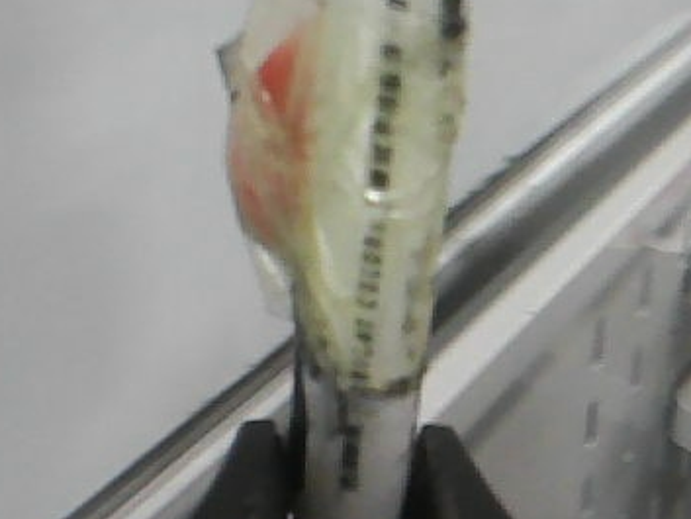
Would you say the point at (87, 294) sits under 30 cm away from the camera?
yes

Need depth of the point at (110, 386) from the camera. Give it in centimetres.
16.8 cm

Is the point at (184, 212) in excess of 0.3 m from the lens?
no

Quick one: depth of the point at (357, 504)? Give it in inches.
4.2 in

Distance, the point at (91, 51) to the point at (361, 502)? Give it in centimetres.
7.8 cm

